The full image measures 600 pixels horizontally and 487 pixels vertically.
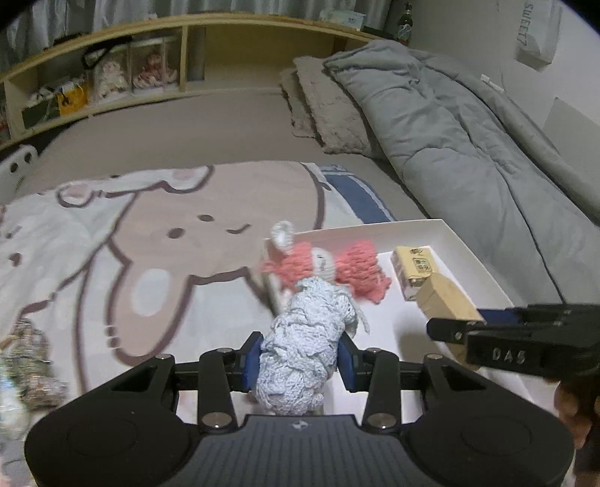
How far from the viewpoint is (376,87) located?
0.52m

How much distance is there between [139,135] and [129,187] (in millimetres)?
269

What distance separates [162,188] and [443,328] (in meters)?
0.41

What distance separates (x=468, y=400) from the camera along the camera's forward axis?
2.38 inches

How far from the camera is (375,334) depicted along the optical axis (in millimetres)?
277

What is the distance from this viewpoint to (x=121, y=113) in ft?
2.04

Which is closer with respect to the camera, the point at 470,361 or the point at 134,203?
the point at 470,361

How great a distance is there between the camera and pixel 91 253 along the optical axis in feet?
0.93

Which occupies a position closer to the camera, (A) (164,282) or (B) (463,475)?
(B) (463,475)

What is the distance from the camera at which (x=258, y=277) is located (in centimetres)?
30.7

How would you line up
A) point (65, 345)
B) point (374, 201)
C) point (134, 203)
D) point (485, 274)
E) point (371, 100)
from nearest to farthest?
point (65, 345) → point (485, 274) → point (134, 203) → point (374, 201) → point (371, 100)

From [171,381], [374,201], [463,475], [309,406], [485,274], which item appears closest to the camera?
[463,475]

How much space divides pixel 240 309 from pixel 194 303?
0.05m

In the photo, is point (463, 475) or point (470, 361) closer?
point (463, 475)

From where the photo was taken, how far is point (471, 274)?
0.32 m

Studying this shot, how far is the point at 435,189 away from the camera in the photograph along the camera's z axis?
1.485 feet

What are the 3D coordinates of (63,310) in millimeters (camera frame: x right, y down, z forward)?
(-261, 42, 226)

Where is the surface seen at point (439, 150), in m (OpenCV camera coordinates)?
(0.282, -0.246, 0.469)

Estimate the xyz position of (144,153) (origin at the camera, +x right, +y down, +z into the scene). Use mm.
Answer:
(-317, -247, 474)

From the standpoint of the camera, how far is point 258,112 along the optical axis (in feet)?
2.29

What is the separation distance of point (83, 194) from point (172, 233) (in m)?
0.21

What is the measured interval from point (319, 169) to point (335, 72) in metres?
0.32

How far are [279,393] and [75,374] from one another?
21.9 centimetres
